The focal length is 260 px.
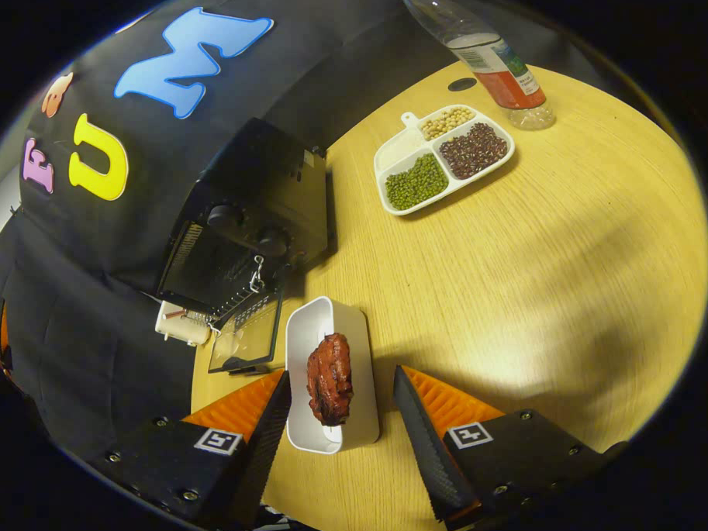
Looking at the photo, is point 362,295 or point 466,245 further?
point 362,295

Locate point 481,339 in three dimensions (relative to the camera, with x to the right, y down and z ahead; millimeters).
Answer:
(85, 55, 143)

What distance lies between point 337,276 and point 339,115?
38.8 centimetres

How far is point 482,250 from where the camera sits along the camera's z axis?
0.169 m

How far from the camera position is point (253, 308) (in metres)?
0.347

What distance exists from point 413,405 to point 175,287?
0.469 meters

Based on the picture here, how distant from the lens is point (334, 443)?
16.6 centimetres

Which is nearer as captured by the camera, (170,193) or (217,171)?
(217,171)

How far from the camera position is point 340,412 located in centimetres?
10.8

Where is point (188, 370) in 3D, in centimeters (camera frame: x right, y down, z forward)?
(-77.4, 57.1, 89.1)

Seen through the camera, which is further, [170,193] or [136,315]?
[136,315]

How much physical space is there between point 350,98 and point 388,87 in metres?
0.080

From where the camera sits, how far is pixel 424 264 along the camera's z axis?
206mm

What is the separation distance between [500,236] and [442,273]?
57 mm

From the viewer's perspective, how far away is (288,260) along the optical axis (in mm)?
315

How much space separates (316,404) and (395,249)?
0.170 metres

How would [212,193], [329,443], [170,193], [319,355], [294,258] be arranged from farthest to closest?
[170,193], [294,258], [212,193], [329,443], [319,355]

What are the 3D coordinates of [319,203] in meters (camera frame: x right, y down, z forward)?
(-0.046, -0.097, 0.332)

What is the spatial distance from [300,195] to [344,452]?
33.2cm

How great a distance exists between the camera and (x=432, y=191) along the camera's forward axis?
21.6 centimetres

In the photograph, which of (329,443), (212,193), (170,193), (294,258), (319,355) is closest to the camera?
(319,355)

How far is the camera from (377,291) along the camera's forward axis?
234mm

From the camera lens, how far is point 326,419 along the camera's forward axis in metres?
0.112
